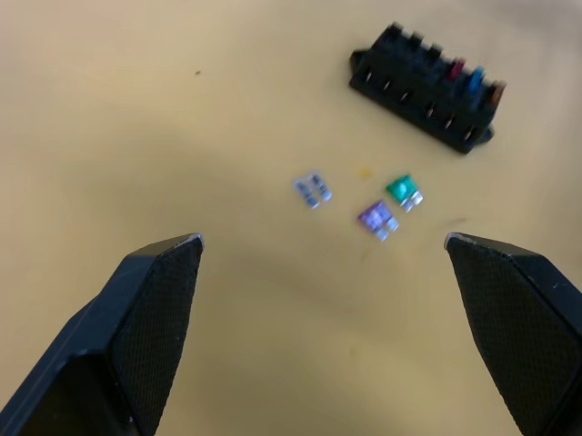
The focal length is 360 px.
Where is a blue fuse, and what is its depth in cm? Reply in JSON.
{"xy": [476, 79], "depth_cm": 22.9}
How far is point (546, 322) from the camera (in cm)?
6.2
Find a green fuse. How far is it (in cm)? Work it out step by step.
Location: (403, 188)
Endpoints: (396, 180), (414, 205)
Apparent size = sqrt((414 - 396)^2 + (205 - 180)^2) = 31 px
Physical size ≈ 1.9 cm
Depth = focal length * physical size / apparent size = 360 * 1.9 / 31 = 22.1 cm
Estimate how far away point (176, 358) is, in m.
0.082
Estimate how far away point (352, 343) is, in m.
0.146
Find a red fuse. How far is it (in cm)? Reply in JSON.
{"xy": [457, 64], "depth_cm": 23.2}
